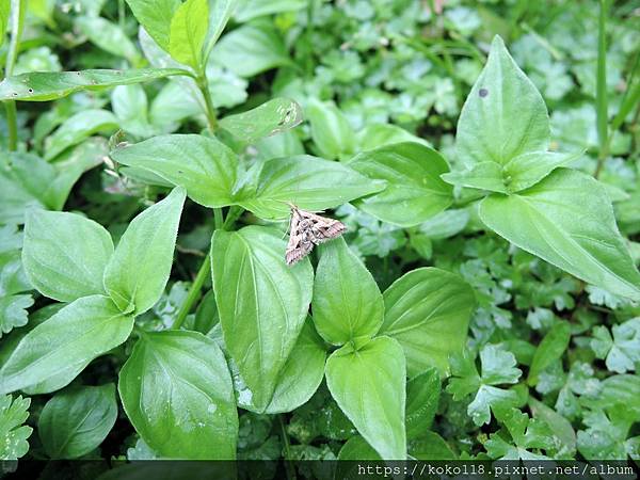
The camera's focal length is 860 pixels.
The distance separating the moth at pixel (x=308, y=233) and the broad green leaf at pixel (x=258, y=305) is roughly 2 cm.
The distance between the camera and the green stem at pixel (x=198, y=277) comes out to 20 cm.
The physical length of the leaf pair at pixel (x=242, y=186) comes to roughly 6 cm.
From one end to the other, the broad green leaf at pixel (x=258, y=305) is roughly 4 cm.
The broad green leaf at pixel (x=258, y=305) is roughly 2 cm across.
